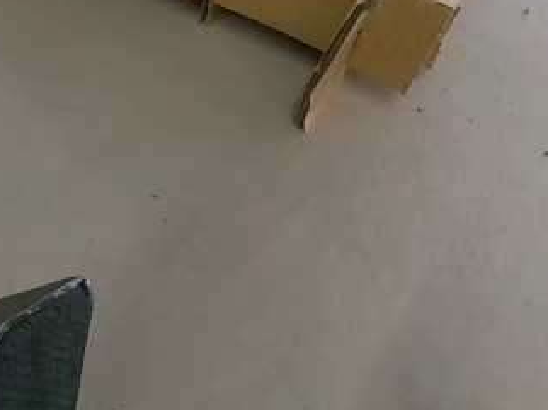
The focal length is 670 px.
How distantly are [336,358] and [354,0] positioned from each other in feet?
0.357

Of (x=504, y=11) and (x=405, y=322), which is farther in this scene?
(x=504, y=11)

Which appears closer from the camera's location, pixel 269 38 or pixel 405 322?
pixel 405 322

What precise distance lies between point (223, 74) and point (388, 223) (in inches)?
2.63

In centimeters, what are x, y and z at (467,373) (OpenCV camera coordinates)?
(4.5, 3.9, 15.6)

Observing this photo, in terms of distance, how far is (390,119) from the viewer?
207mm

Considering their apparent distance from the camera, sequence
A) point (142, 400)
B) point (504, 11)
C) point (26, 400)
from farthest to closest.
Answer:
point (504, 11)
point (142, 400)
point (26, 400)

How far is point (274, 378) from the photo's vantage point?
14.5 cm

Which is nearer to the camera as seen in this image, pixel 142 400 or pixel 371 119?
pixel 142 400

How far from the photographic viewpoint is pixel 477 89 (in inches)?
8.92

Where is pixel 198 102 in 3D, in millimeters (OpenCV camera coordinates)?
(-21, -29, 193)

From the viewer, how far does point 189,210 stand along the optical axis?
0.168 metres

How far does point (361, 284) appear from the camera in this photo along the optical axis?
0.547 ft

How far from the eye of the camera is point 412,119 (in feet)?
0.687

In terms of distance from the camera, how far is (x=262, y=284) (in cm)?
16.0

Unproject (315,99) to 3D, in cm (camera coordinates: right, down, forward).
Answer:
(1.2, -3.0, 19.7)

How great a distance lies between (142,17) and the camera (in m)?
0.211

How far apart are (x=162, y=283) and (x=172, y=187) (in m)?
0.029

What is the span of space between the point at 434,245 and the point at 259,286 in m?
0.051

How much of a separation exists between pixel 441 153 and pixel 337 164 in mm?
34

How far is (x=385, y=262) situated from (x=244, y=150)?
49 mm

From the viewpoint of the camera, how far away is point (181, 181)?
0.173 m

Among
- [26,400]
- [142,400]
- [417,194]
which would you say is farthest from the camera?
[417,194]
